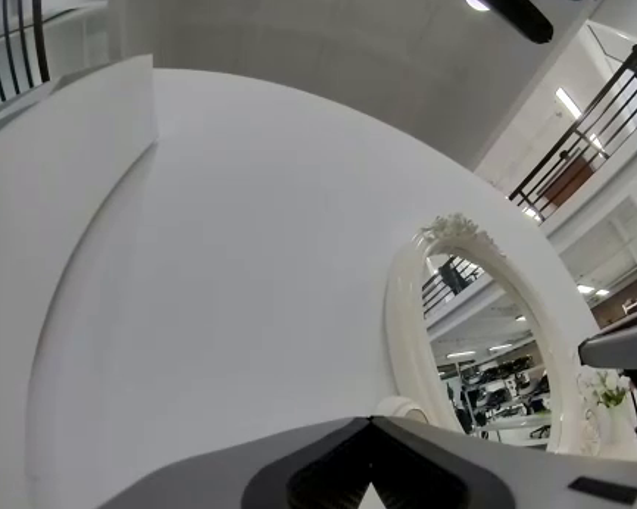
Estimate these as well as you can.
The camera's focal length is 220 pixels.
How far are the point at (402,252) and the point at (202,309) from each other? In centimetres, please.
About 38.0 centimetres
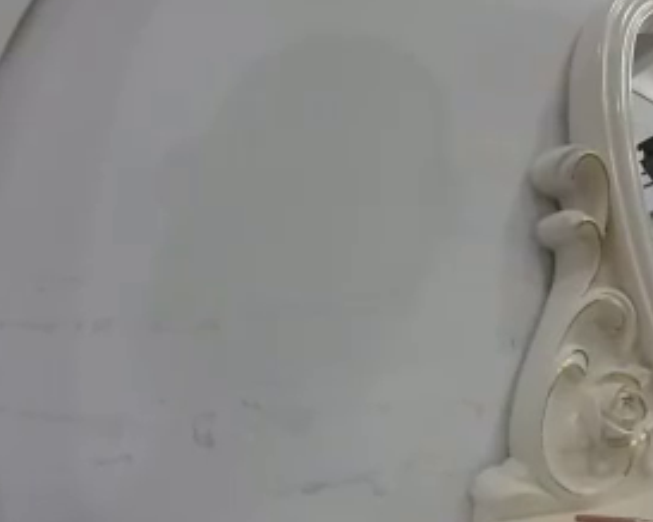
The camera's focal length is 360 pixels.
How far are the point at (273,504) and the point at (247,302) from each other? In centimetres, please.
About 15.6 centimetres
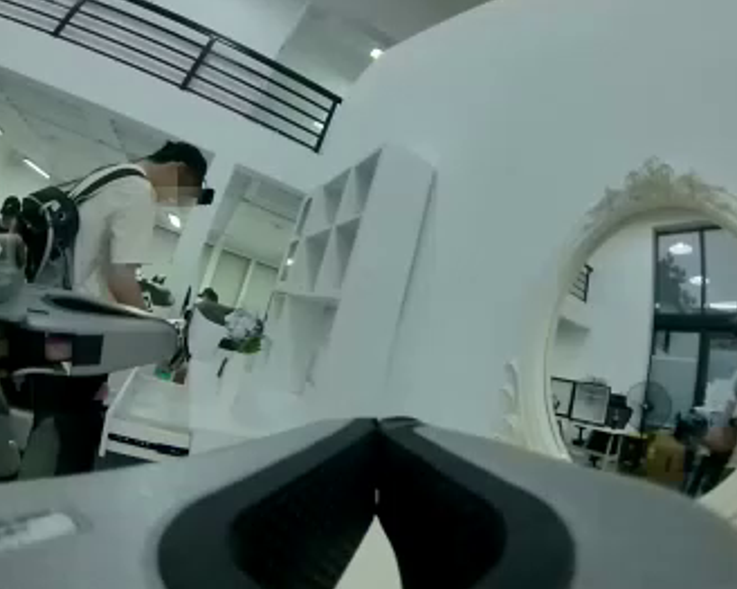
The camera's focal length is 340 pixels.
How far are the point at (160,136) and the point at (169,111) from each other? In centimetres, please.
About 25.0 centimetres
